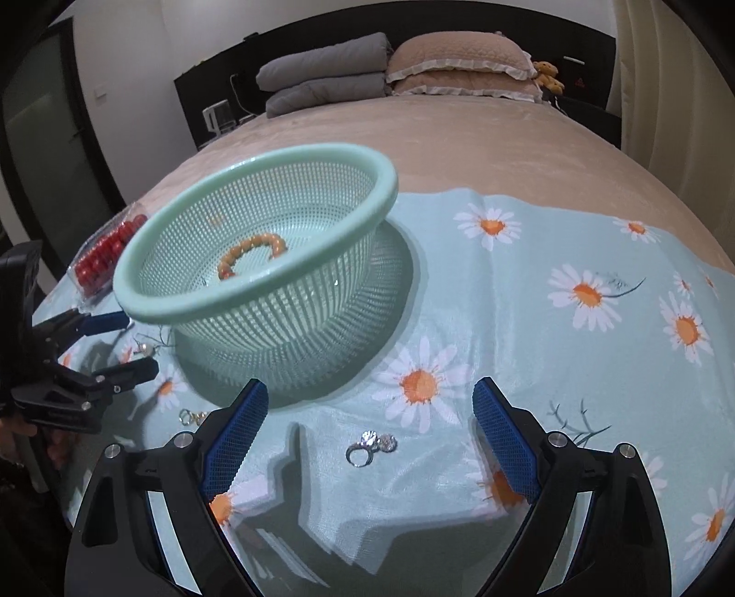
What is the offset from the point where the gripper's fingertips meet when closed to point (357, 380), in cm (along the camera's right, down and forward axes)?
(-0.6, 0.6, 2.8)

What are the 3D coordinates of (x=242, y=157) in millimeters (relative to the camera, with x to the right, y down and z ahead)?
(-290, -348, 552)

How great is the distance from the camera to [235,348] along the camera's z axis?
0.16m

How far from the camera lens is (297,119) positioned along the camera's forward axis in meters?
0.78

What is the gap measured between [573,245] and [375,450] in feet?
0.71

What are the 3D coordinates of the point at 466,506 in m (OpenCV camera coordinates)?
(0.045, 0.091, 0.098)

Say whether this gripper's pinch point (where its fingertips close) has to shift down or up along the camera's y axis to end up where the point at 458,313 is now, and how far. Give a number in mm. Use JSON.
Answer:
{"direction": "up", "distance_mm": 31}

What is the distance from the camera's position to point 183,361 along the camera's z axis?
0.595ft

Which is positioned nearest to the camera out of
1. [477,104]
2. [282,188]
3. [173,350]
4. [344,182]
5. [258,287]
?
[258,287]

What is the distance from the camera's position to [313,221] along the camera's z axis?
0.870 ft

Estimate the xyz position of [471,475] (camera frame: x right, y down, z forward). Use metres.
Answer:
(0.049, 0.080, 0.109)

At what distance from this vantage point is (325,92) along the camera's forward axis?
1009mm

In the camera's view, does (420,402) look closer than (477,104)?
Yes

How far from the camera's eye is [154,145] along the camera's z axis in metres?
1.37

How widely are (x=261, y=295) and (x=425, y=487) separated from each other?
0.366ft

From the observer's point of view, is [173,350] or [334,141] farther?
[334,141]

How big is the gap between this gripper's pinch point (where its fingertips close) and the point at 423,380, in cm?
3.6

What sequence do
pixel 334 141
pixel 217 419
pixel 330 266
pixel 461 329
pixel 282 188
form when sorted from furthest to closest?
1. pixel 334 141
2. pixel 282 188
3. pixel 461 329
4. pixel 330 266
5. pixel 217 419

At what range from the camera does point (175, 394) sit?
0.16 meters

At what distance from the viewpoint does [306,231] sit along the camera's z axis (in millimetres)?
263

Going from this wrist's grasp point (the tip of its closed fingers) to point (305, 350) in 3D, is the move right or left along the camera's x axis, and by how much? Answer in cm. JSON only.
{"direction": "left", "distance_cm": 3.9}

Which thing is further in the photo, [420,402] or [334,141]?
[334,141]

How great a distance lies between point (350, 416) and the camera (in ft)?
0.47

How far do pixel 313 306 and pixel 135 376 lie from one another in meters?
0.14

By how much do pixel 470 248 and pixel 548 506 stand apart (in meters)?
0.18

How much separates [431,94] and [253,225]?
1.17 metres

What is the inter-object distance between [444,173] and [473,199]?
83mm
